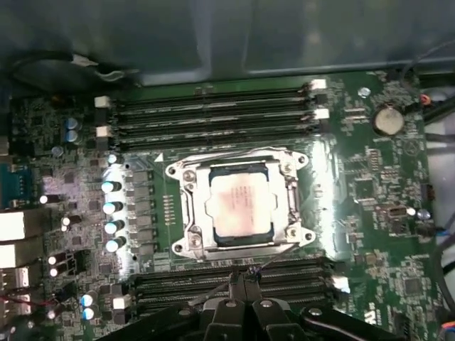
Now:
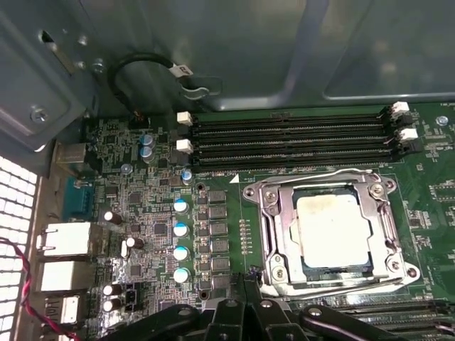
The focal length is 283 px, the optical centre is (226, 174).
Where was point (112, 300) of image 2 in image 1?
[57, 267]
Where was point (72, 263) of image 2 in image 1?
[14, 246]
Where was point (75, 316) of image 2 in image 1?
[27, 282]
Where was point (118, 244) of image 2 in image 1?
[58, 219]
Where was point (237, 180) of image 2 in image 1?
[161, 159]
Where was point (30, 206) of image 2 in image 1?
out of view
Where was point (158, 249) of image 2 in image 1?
[94, 223]
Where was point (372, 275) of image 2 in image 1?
[272, 241]
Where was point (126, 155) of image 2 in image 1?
[56, 137]
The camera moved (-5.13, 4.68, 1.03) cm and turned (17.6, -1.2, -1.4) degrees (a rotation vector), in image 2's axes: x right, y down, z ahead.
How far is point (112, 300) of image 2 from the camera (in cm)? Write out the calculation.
Match in image 1: (57, 267)
Lens distortion: small
With the camera's turn undone = (57, 267) rotated by (-17.6, 1.2, 1.4) degrees = (34, 371)
Shift in x = 34 - 112 = -78 px
Pixels from centre = 34 - 226 = -192 px
Depth = (focal length × move right - pixels from centre × move ahead) / shift = (283 × (-5.13) - (-192) × 1.03) / (-78) = (-1451.79 - (-197.76)) / (-78) = -1254.03 / (-78) = 16.1 cm
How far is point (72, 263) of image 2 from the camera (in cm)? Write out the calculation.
Match in image 1: (14, 246)
Lens distortion: small
With the camera's turn undone = (14, 246) rotated by (-17.6, 1.2, 1.4) degrees = (-8, 342)
Shift in x = -8 - 72 = -80 px
Pixels from centre = -8 - 226 = -234 px
Depth = (focal length × move right - pixels from centre × move ahead) / shift = (283 × (-5.13) - (-234) × 1.03) / (-80) = (-1451.79 - (-241.02)) / (-80) = -1210.77 / (-80) = 15.1 cm
